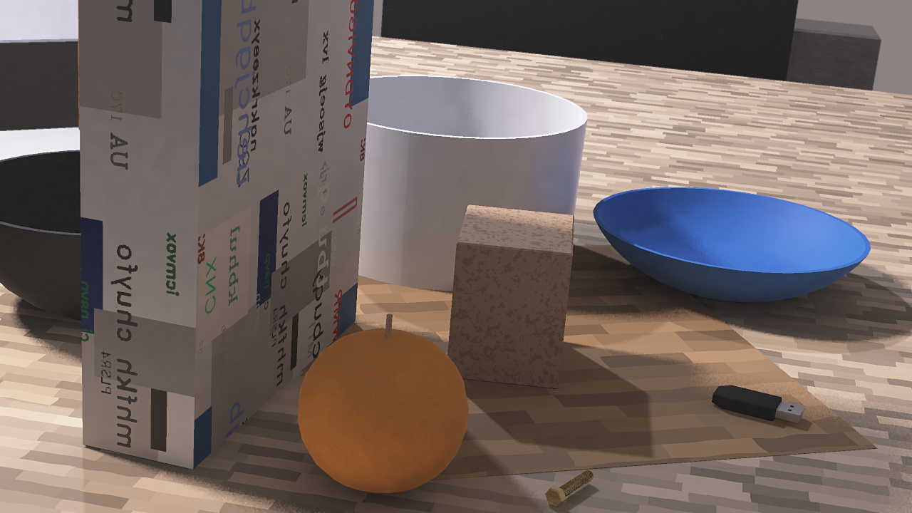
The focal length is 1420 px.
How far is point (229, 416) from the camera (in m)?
0.639
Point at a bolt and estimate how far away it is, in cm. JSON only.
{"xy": [567, 489], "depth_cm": 61.1}
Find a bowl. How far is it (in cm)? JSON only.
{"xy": [729, 242], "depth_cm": 95.4}
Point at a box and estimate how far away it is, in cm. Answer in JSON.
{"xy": [511, 296], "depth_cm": 70.8}
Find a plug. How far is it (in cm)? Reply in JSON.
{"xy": [756, 404], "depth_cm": 70.6}
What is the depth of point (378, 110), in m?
0.961
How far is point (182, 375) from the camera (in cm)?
59.9
